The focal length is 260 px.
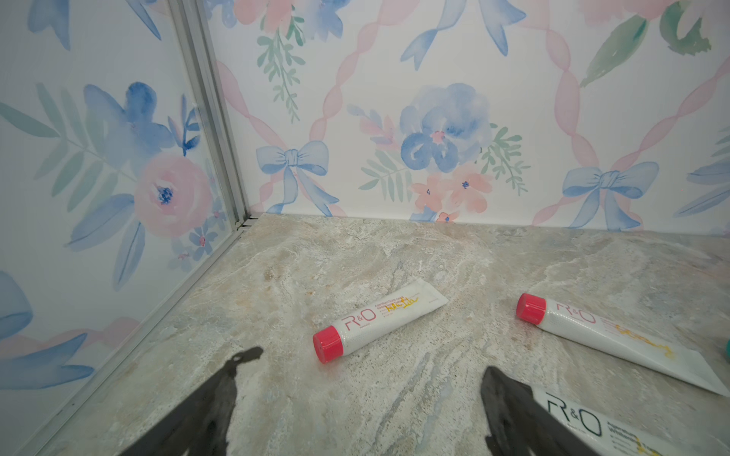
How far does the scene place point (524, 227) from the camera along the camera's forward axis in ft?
1.469

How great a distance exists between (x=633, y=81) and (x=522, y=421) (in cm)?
53.7

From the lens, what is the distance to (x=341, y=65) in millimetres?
410

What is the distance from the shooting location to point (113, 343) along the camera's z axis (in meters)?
0.303

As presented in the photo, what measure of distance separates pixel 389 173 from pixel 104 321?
17.26 inches

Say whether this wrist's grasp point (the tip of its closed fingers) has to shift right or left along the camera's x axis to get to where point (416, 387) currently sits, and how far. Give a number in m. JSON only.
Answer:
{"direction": "right", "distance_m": 0.048}

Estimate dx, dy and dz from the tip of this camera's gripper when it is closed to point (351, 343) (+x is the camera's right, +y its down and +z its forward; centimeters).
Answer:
(-0.9, 5.0, 14.2)

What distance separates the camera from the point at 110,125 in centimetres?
29.3

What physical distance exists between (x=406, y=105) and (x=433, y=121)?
5.2cm

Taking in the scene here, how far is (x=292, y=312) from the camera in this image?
29.6 centimetres

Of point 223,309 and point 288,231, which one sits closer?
point 223,309

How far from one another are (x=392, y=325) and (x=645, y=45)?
1.669 feet

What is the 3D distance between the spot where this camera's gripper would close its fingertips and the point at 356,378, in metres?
0.157

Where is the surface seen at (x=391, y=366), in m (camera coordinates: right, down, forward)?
(0.029, 0.122, 0.241)

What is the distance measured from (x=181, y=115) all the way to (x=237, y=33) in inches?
5.96

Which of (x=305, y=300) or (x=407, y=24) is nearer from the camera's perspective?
(x=305, y=300)

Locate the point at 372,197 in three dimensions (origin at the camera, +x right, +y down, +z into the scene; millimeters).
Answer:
(21, -57, 498)

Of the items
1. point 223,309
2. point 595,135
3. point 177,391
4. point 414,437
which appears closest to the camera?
point 414,437

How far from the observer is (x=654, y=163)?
1.384 ft

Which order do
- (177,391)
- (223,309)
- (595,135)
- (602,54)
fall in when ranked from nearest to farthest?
(177,391) < (223,309) < (602,54) < (595,135)

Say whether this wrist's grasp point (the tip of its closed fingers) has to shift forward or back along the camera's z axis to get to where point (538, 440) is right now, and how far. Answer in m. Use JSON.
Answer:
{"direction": "back", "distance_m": 0.030}

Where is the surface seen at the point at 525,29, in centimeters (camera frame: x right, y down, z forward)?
(23.6, -26.7, 36.7)

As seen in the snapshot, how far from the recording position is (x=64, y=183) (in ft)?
0.832

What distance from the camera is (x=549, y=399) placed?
7.38 inches

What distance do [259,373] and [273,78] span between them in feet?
1.354

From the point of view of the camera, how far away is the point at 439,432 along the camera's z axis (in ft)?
0.648

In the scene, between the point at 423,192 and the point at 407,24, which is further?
the point at 423,192
